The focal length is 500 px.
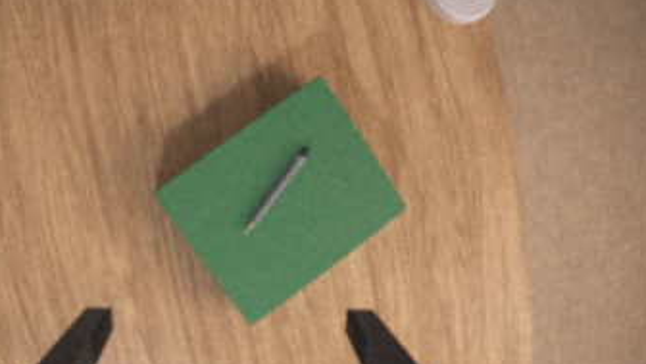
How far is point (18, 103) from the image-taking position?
0.407m

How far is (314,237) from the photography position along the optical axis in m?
0.440

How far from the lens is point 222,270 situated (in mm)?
419

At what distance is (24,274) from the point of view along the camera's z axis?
16.24 inches

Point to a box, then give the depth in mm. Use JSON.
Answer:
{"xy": [300, 214], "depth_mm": 436}

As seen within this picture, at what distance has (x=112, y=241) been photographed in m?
0.436

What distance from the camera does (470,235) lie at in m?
0.539

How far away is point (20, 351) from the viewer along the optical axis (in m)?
0.412

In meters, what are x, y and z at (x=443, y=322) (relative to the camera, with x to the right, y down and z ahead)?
(0.137, 0.153, 0.534)

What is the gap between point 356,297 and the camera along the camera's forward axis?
50.4cm

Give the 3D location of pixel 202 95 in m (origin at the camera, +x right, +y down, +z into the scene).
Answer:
(-0.111, -0.082, 0.456)
